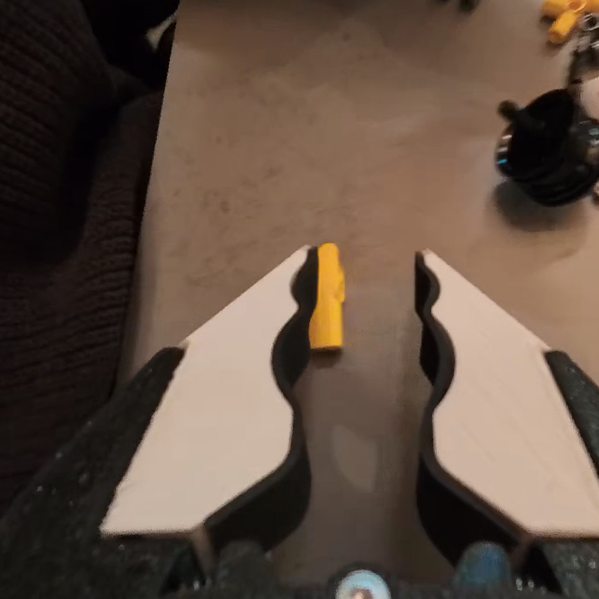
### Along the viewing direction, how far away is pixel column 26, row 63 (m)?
It's roughly 0.185 m from the lens.

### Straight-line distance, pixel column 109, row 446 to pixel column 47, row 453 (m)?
Estimated: 0.105 m.

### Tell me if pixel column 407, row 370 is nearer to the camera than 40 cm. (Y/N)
Y

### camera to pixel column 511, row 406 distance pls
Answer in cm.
The depth is 7.6 cm.

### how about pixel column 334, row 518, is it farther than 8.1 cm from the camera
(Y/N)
Y

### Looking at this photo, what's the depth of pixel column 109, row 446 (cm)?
It's 8.0 cm away.

